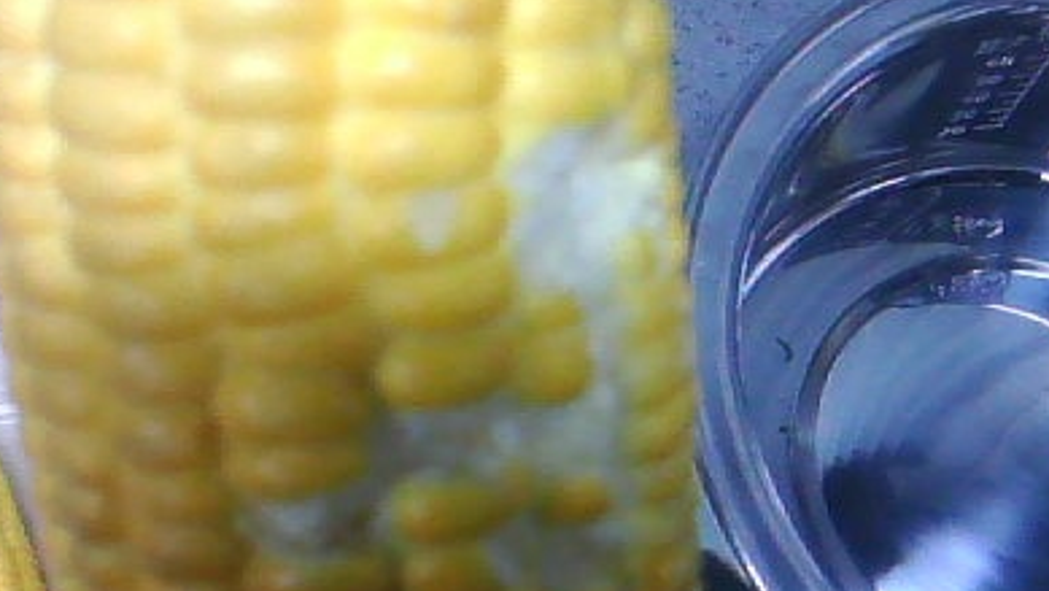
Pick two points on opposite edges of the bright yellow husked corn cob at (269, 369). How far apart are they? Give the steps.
Actual size ≈ 4.4 cm
Endpoints: (14, 388), (687, 340)
Apparent size = √((687 − 14)² + (388 − 340)²) = 675 px
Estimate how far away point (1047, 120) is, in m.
0.389
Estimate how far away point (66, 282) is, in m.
0.079
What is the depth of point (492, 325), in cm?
7.7
